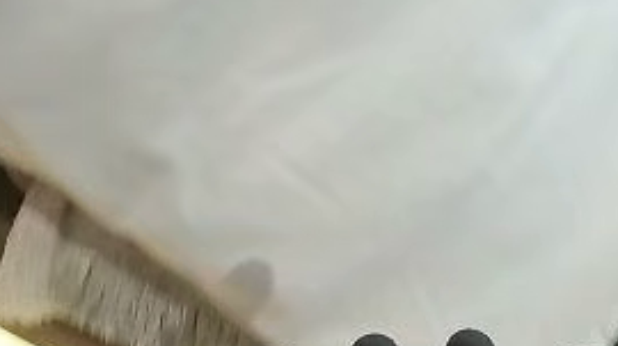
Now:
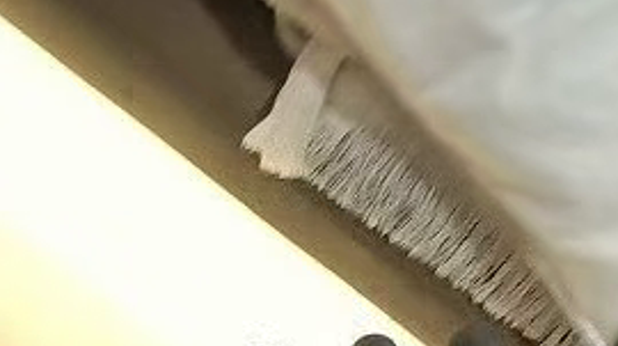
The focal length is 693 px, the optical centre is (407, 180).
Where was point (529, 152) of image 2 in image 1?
[232, 263]
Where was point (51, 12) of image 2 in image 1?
out of view
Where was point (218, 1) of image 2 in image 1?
out of view
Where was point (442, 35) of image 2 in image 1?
[115, 163]
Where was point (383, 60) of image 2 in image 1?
[74, 194]
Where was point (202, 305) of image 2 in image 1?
out of view
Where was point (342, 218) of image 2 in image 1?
out of view
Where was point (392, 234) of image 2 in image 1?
out of view
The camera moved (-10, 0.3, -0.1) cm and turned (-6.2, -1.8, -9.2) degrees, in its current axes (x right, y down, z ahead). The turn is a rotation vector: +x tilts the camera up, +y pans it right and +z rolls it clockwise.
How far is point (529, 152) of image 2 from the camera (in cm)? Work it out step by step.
Same point in image 1: (232, 263)
Lens distortion: small
Corrected for the turn = (232, 263) rotated by (6.2, 1.8, 9.2) degrees = (251, 161)
Shift in x = 251 - 529 = -278 px
Pixels from centre = 251 - 407 = -156 px
Depth = (focal length * move right - pixels from centre * move ahead) / shift = (693 * (-10) - (-156) * (-0.1)) / (-278) = (-6930 - 15.6) / (-278) = -6945.6 / (-278) = 25.0 cm
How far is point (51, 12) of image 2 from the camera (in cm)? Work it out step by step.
Same point in image 1: out of view, so can't triangulate
Depth ~ 32.3 cm
